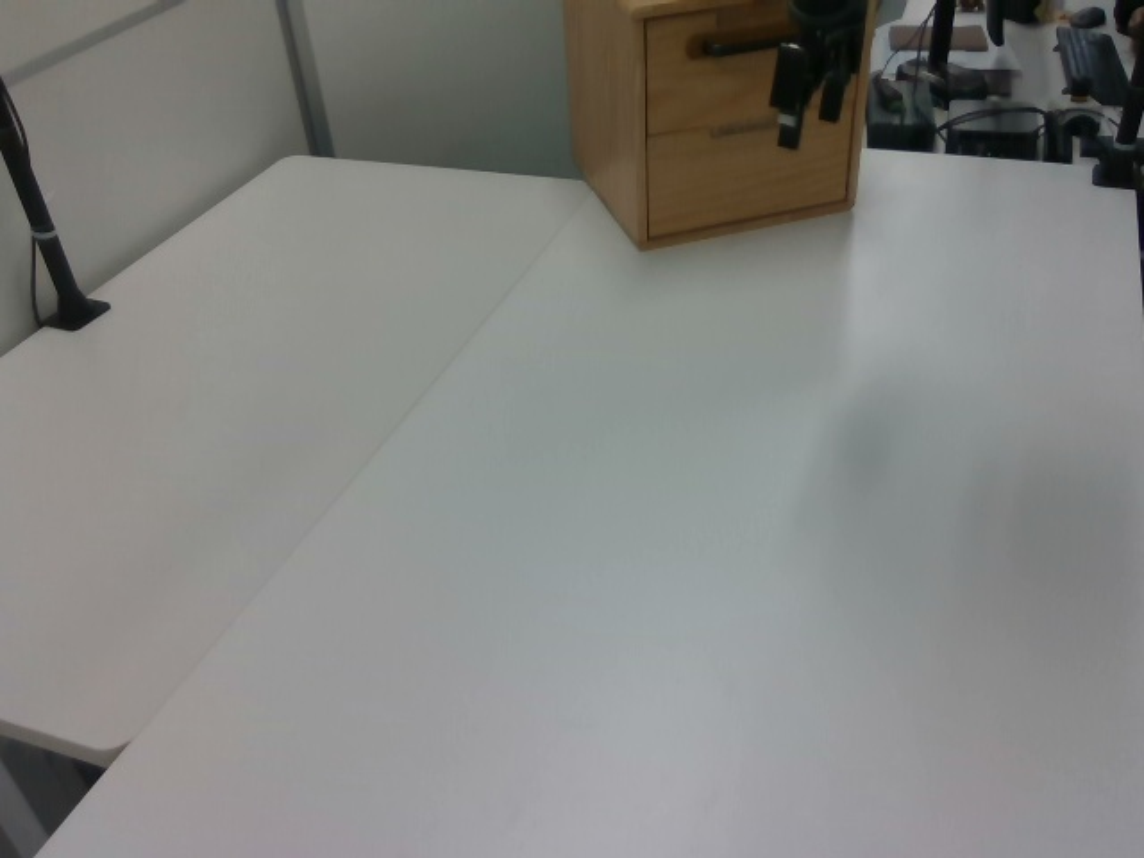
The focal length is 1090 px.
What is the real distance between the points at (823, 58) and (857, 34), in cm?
7.9
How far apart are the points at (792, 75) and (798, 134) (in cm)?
6.9
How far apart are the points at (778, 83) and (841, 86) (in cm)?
12.3
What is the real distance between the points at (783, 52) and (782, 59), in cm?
0.7
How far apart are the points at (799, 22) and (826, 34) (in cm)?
3.0
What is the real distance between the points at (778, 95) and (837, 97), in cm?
11.6
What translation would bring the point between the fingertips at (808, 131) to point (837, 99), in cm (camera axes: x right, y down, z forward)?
3.2, -3.7, 1.0
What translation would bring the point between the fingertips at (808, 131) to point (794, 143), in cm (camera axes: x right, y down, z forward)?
-2.3, 2.3, -3.9
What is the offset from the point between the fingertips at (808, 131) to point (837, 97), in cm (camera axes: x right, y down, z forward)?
3.2, -3.8, 0.9
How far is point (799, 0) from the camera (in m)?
1.045
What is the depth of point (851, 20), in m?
1.041
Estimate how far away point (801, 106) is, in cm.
107.6
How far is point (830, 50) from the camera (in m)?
1.070
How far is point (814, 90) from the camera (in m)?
1.075
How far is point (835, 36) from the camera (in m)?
1.079
